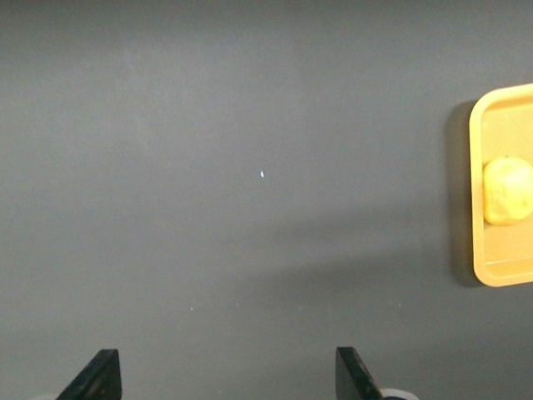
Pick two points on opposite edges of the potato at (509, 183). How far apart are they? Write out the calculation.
Physical size ~ 8.9 cm
Endpoints: (509, 156), (511, 225)
Apparent size = sqrt((511 - 509)**2 + (225 - 156)**2) = 69 px
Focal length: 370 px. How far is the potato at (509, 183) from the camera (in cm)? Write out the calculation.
Distance from the camera = focal length * physical size / apparent size = 370 * 8.9 / 69 = 47.7 cm
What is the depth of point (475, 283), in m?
0.54
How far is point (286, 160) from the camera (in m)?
0.50
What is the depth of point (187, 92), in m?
0.48
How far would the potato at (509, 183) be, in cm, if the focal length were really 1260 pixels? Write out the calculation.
Distance from the camera = focal length * physical size / apparent size = 1260 * 8.9 / 69 = 162.5 cm
